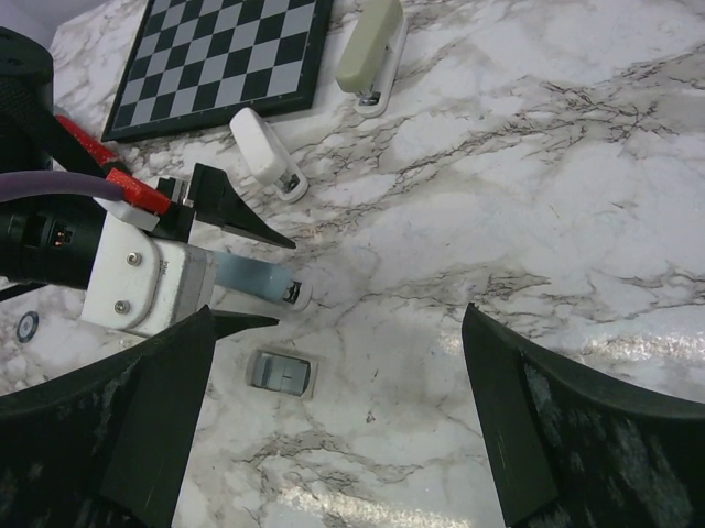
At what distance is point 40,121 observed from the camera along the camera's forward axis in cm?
19.7

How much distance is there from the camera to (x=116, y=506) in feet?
0.29

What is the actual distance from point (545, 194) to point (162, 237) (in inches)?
9.64

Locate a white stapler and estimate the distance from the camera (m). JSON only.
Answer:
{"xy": [268, 152], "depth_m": 0.361}

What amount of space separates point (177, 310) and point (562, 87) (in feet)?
0.99

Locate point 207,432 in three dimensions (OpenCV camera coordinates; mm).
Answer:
(-126, 142, 366)

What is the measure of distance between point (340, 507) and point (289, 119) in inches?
13.70

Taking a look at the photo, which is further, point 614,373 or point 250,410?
point 250,410

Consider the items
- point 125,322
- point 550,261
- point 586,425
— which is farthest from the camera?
point 550,261

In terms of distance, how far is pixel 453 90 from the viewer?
0.36 m

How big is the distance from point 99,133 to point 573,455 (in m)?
0.69

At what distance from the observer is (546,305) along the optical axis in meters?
0.28

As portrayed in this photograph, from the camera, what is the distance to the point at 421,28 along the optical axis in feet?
1.29

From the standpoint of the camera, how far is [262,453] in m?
0.34

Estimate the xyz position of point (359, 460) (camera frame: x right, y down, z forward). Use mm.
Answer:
(3, 136, 302)

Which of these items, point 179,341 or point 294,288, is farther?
point 294,288

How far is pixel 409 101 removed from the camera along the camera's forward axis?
1.227 ft

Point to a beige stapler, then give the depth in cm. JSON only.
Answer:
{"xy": [371, 44], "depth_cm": 34.9}

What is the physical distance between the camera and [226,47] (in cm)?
48.4
